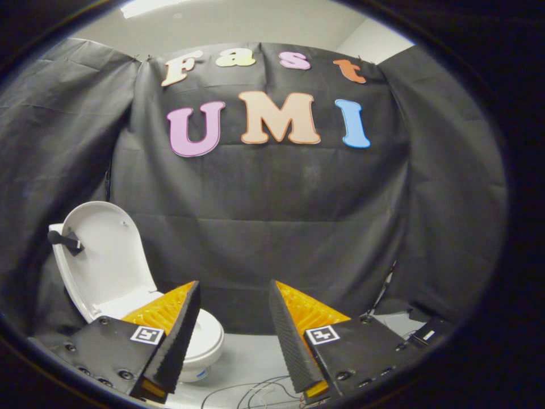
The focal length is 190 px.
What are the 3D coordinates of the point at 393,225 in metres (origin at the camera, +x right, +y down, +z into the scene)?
(0.636, 0.113, 0.808)

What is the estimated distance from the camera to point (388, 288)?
820 millimetres

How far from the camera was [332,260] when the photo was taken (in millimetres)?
792

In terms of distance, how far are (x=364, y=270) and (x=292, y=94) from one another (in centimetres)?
99.8

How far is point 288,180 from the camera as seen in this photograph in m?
0.77

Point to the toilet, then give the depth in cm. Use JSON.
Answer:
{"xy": [205, 341], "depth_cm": 28.9}

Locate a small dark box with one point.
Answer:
(427,332)

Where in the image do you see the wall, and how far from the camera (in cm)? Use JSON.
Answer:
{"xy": [264, 227], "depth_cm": 78.1}

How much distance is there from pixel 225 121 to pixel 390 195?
88.3 cm

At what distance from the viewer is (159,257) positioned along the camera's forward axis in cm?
75.2

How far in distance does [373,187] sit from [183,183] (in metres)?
0.89

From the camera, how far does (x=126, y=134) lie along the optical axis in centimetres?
71.1

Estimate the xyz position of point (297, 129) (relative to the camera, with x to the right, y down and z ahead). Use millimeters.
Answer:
(120, -368, 737)

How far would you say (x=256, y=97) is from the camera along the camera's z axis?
28.19 inches

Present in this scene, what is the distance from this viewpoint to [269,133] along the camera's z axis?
741 millimetres

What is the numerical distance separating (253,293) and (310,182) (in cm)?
63.2

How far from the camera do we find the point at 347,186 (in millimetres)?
782

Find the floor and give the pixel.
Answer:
(247,358)
